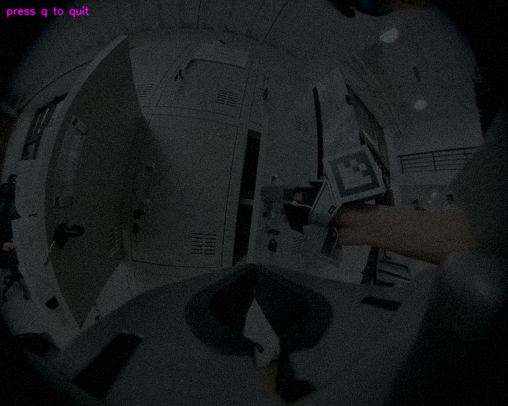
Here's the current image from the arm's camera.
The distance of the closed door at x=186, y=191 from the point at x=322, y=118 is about 69.5 cm.
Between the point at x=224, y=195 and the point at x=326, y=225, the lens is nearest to the point at x=326, y=225.
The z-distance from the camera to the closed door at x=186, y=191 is 28.6 cm.
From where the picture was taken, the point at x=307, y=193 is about 16.8 cm away.
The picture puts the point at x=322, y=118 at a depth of 48.6 cm.
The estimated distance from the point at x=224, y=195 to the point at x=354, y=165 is 28.4 cm.
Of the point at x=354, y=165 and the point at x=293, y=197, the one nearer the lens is the point at x=354, y=165.
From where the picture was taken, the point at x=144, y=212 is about 24.7 cm away.
